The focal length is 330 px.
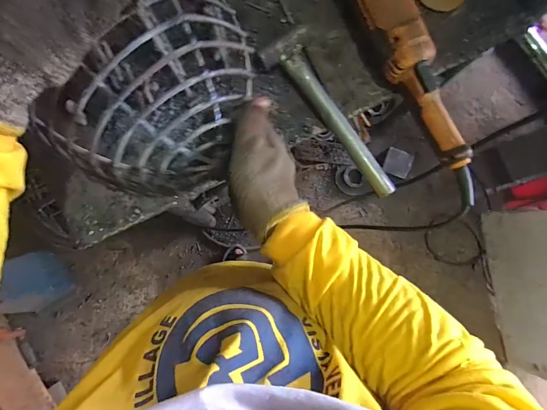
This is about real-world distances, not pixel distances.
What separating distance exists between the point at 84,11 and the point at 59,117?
235 mm

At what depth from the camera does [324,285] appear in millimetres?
297

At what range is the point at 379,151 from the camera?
1349mm

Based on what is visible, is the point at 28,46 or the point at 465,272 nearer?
the point at 28,46

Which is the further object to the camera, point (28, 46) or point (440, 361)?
point (440, 361)

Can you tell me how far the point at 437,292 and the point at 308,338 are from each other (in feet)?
4.051

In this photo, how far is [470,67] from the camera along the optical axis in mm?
1396

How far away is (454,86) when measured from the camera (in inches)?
52.54

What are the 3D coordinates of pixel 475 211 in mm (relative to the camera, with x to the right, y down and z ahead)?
(811, 26, 1325)

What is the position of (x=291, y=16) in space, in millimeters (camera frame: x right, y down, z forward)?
(24, -257, 449)

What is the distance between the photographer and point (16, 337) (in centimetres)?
112.6

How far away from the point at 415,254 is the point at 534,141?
602mm

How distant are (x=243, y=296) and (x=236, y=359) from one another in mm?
67

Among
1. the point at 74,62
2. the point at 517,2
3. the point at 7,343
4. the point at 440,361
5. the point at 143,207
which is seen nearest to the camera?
the point at 74,62

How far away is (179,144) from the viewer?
0.990 feet

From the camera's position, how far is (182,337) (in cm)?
26.8

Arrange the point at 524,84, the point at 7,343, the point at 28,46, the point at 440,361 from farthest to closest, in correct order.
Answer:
the point at 524,84, the point at 7,343, the point at 440,361, the point at 28,46

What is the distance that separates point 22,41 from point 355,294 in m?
0.307

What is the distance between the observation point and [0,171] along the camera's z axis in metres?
0.234

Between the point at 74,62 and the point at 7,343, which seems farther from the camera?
the point at 7,343

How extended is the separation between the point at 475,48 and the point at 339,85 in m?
0.187

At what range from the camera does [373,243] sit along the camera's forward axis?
132.3 centimetres

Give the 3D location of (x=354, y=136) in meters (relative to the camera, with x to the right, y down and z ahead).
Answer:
(0.102, -0.086, 0.414)
